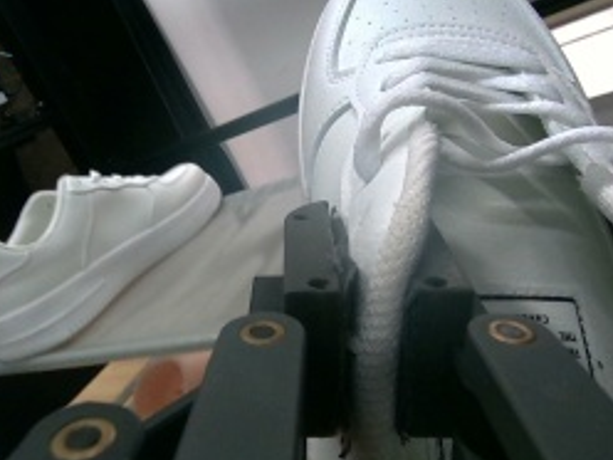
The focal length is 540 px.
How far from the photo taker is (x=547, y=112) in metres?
0.115

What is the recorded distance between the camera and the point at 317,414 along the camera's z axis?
85 millimetres

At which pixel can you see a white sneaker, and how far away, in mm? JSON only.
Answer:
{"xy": [478, 166], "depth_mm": 115}

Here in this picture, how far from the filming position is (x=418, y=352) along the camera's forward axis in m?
0.082

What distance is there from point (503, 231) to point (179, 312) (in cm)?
29.1

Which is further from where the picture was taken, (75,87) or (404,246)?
(75,87)

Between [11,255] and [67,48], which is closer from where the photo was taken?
[11,255]

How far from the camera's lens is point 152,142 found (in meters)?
1.555

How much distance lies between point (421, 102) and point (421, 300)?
1.86 inches

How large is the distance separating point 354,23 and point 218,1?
1762mm

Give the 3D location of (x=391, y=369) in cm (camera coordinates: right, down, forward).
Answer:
(1.3, 2.2, 8.5)

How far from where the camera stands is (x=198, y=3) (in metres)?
1.780

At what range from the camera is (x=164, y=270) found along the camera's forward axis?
471mm

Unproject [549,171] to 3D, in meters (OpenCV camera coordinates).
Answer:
(0.054, -0.013, 0.119)

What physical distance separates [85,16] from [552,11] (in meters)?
1.163

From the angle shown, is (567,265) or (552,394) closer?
(552,394)

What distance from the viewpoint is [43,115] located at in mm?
1509

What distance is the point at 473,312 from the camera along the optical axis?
81 millimetres
